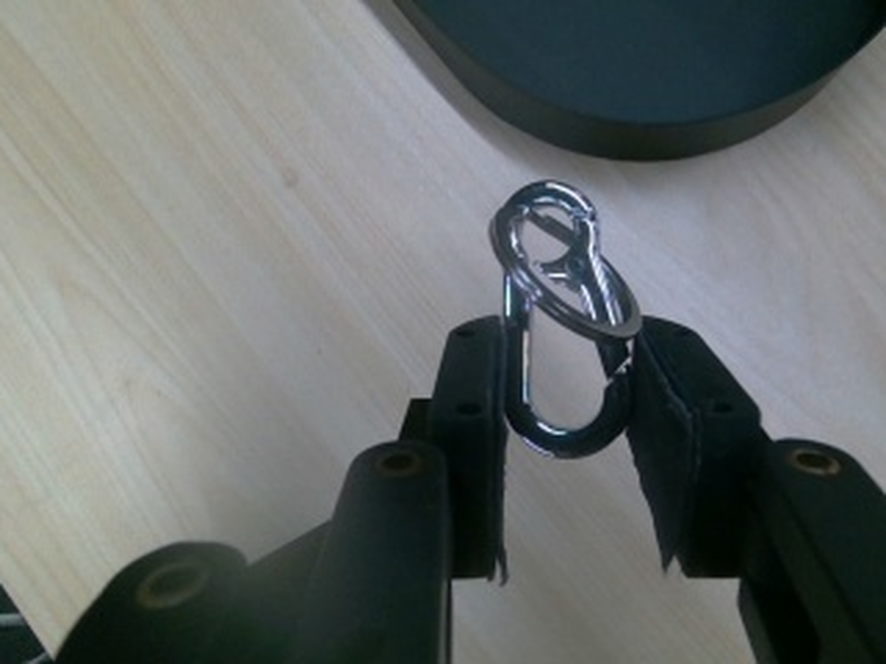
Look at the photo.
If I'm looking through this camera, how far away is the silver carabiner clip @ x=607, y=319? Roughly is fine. Somewhere near 10 cm.
